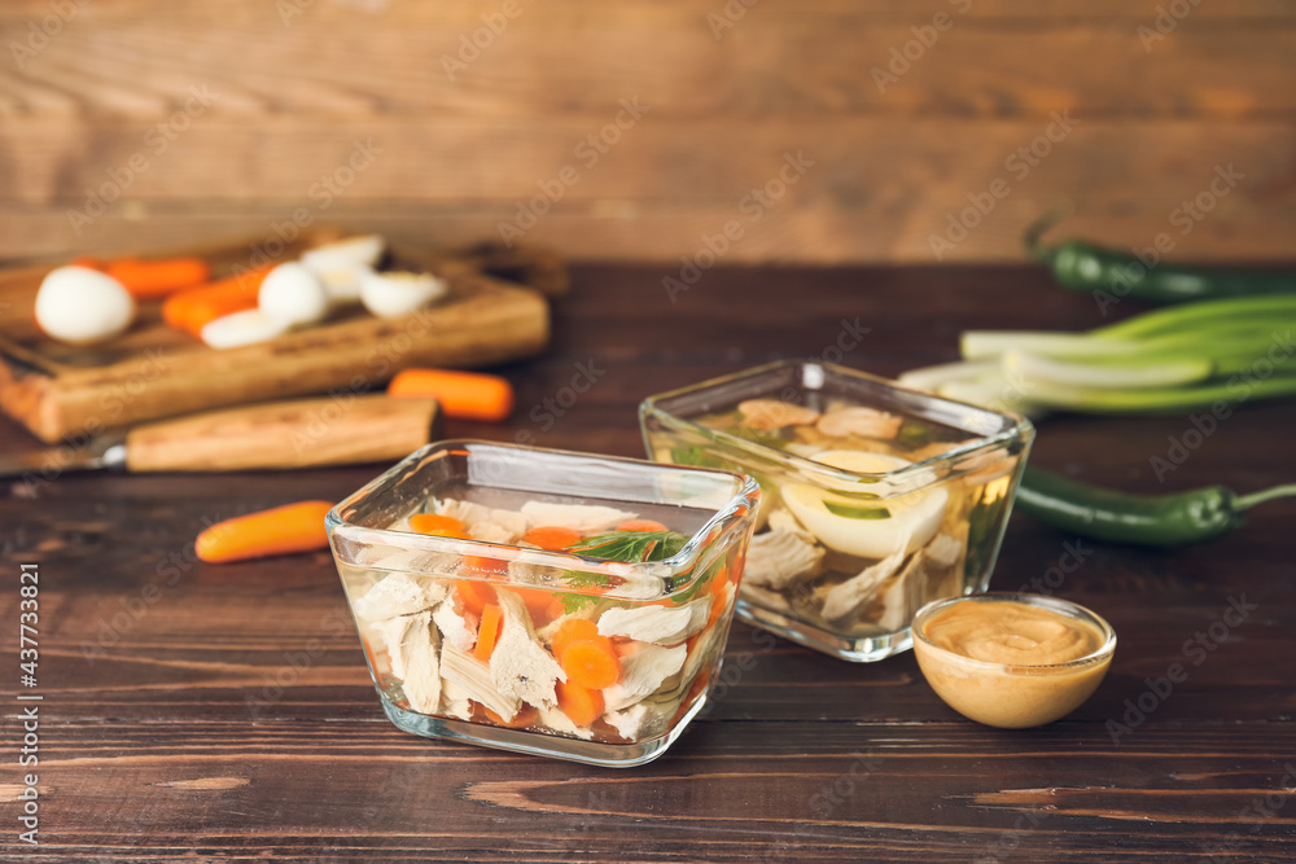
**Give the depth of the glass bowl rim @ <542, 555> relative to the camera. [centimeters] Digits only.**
53.7

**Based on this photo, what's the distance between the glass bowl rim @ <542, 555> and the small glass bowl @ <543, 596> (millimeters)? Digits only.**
15

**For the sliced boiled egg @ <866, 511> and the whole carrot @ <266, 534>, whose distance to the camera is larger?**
whole carrot

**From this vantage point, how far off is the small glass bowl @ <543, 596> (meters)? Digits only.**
0.545

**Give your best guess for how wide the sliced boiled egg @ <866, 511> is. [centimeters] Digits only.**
3.5

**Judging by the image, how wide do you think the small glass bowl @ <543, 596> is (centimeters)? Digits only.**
12.0

